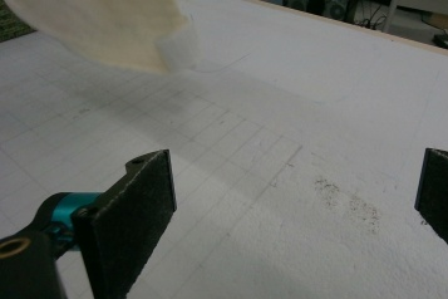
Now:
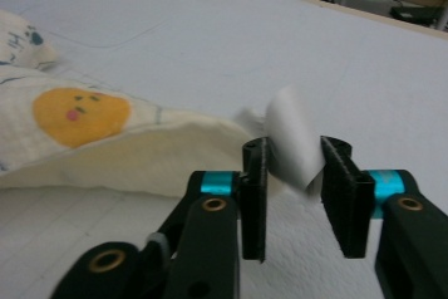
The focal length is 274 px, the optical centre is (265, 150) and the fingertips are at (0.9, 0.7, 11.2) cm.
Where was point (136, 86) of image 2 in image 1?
[242, 108]
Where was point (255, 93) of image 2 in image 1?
[349, 120]
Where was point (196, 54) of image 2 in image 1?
[287, 81]
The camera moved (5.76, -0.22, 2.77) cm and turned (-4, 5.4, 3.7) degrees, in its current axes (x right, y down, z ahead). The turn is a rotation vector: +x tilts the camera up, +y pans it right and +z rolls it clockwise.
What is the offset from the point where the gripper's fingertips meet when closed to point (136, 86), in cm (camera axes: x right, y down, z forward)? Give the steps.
Match in image 1: (242, 108)
Lens distortion: small
With the camera's turn undone = (242, 108) rotated by (4, -5.4, -3.7) degrees = (212, 90)
Shift in x = 212 - 136 = 76 px
Pixels from centre = 212 - 265 = -53 px
Depth = (focal length * move right - pixels from centre * move ahead) / shift = (274 * 5.76 - (-53) * 2.77) / 76 = (1578.24 - (-146.81)) / 76 = 1725.05 / 76 = 22.7 cm
Right of the camera ≈ -10.9 cm
Down from the camera ≈ -5.4 cm
From the fingertips = (right, down, depth) - fingertips = (-10.9, -5.4, 22.7) - (0.9, 0.7, 11.2) = (-11.8, -6.1, 11.5) cm
Is that point where the fingertips would close? no
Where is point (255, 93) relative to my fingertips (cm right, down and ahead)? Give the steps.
Match in image 1: (349, 120)
Lens distortion: small
With the camera's turn undone = (349, 120) rotated by (4, -5.4, -3.7) degrees = (320, 97)
Shift in x = 320 - 255 = 65 px
Pixels from centre = 320 - 265 = 55 px
Depth = (focal length * move right - pixels from centre * move ahead) / shift = (274 * 5.76 - 55 * 2.77) / 65 = (1578.24 - 152.35) / 65 = 1425.89 / 65 = 21.9 cm
Right of the camera = (x - centre x) * depth / focal length = (255 - 265) * 21.9 / 274 = -0.8 cm
Down from the camera = (y - centre y) * depth / focal length = (93 - 150) * 21.9 / 274 = -4.6 cm
From the fingertips = (right, down, depth) - fingertips = (-0.8, -4.6, 21.9) - (0.9, 0.7, 11.2) = (-1.7, -5.3, 10.7) cm
Is that point where the fingertips would close? no
